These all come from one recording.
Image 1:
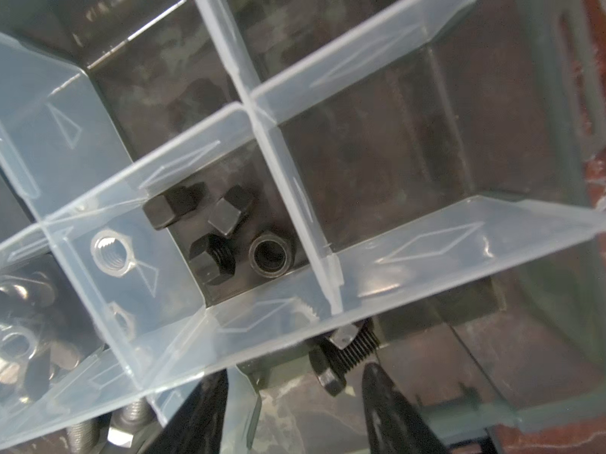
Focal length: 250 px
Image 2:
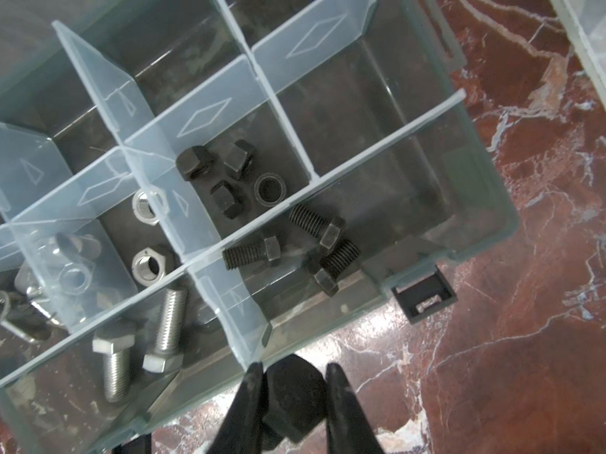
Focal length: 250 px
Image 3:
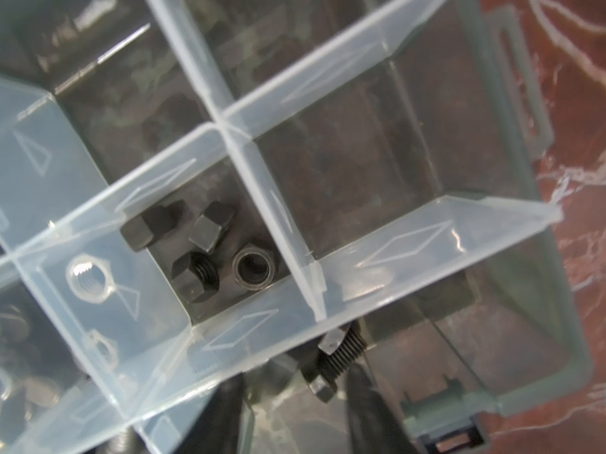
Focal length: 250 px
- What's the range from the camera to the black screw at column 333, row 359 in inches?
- roughly 5.0 inches
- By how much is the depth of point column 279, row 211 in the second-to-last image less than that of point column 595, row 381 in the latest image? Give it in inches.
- 1.1 inches
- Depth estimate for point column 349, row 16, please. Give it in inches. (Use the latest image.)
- roughly 4.4 inches
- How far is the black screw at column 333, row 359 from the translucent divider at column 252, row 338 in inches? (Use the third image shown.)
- roughly 2.1 inches
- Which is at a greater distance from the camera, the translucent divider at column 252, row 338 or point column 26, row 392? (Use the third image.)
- point column 26, row 392
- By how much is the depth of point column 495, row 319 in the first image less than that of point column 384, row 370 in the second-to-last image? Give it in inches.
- 2.0 inches
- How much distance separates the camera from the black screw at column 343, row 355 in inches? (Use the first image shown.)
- roughly 5.0 inches
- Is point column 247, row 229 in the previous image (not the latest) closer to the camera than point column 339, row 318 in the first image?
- nope
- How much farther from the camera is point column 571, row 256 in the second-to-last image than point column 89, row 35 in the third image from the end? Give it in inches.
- 2.7 inches
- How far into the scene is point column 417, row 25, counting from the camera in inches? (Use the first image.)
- roughly 3.1 inches
